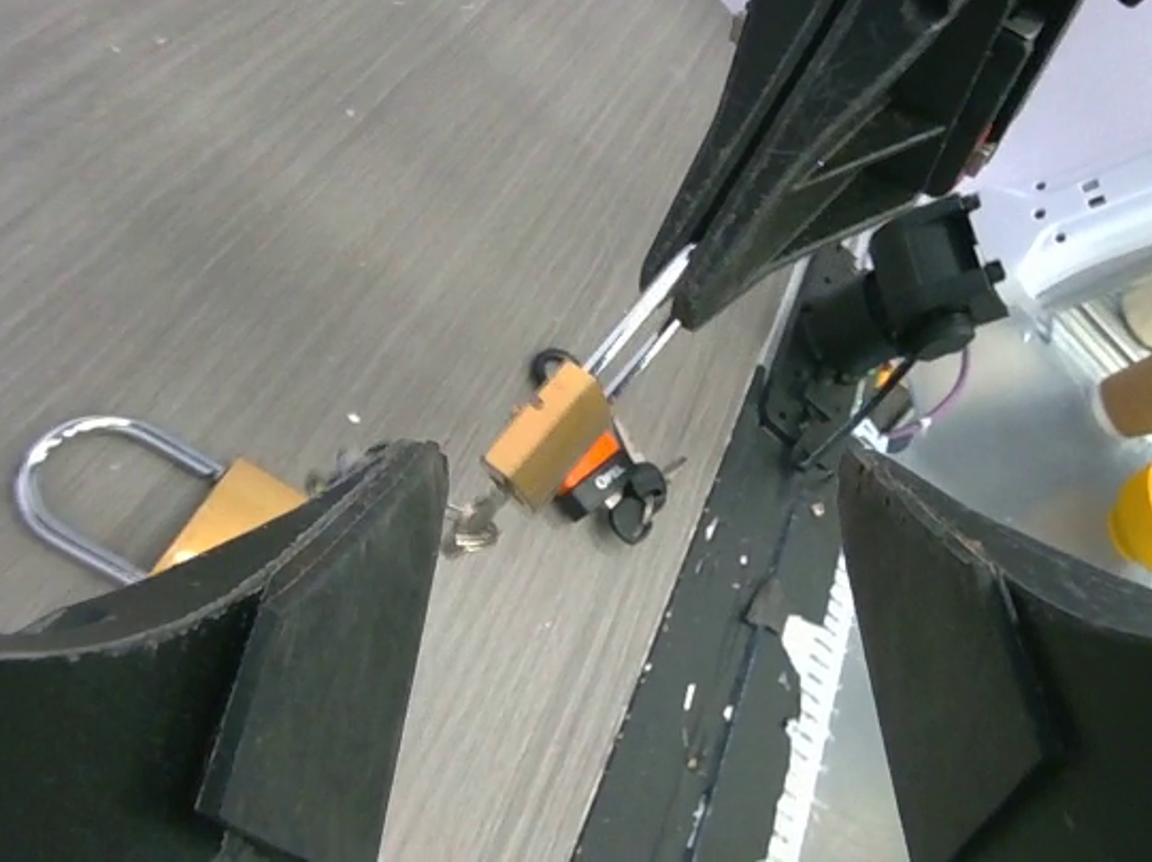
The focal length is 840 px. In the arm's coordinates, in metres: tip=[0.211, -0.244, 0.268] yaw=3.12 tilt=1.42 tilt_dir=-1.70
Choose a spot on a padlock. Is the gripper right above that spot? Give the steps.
Padlock: pixel (248, 499)
Spot straight below the gripper: (558, 504)
Error right in the picture ≈ -0.031 m
Error up in the picture ≈ 0.054 m
Picture right, in the arm's axes = (cos(yaw), sin(yaw)) = (cos(3.12), sin(3.12)) = (-1.000, 0.022)
Picture up, in the arm's axes = (-sin(yaw), cos(yaw)) = (-0.022, -1.000)
Move = error right × picture right + error up × picture up = -0.031 × (-1.000, 0.022) + 0.054 × (-0.022, -1.000) = (0.030, -0.055) m
New position = tip + move = (0.211, -0.244) + (0.030, -0.055) = (0.241, -0.299) m
Distance to move = √(0.030² + (-0.055)²) = 0.063 m
Lined up (within 0.02 m)? 0.063 ≥ 0.02, so no
